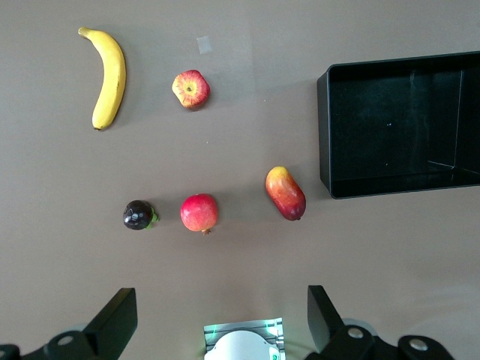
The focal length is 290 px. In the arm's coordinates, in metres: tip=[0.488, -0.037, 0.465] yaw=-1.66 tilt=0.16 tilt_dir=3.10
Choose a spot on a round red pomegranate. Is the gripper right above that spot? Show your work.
Round red pomegranate: pixel (199, 211)
Where the gripper would land: (235, 159)
Gap right in the image: about -0.073 m
Gap up in the image: about -0.092 m
Image right, in the arm's axes = (cos(yaw), sin(yaw)) = (cos(-1.66), sin(-1.66)) = (-0.089, -0.996)
Image up, in the arm's axes = (-sin(yaw), cos(yaw)) = (0.996, -0.089)
Move = gap right * image right + gap up * image up = -0.073 * (-0.089, -0.996) + (-0.092) * (0.996, -0.089) = (-0.085, 0.081) m
New position = tip + move = (0.488, -0.037) + (-0.085, 0.081) = (0.403, 0.044) m
Length of the move = sqrt((-0.085)^2 + 0.081^2) = 0.117 m
Lined up (within 0.02 m)? 0.117 >= 0.02, so no
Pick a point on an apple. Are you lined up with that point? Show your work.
Apple: pixel (190, 86)
Where the gripper would land: (235, 159)
Gap right in the image: about -0.076 m
Gap up in the image: about 0.146 m
Image right, in the arm's axes = (cos(yaw), sin(yaw)) = (cos(-1.66), sin(-1.66)) = (-0.089, -0.996)
Image up, in the arm's axes = (-sin(yaw), cos(yaw)) = (0.996, -0.089)
Move = gap right * image right + gap up * image up = -0.076 * (-0.089, -0.996) + 0.146 * (0.996, -0.089) = (0.152, 0.063) m
New position = tip + move = (0.488, -0.037) + (0.152, 0.063) = (0.640, 0.026) m
Length of the move = sqrt(0.152^2 + 0.063^2) = 0.165 m
Lined up (within 0.02 m)? 0.165 >= 0.02, so no
